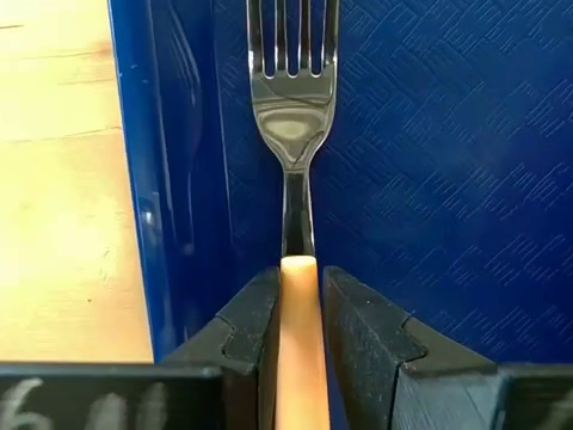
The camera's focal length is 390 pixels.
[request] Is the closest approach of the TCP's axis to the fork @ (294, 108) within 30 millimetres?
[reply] no
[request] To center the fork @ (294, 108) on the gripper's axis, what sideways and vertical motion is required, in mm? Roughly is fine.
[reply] left: 3 millimetres / up: 47 millimetres
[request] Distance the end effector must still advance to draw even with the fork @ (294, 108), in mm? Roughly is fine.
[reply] roughly 14 millimetres
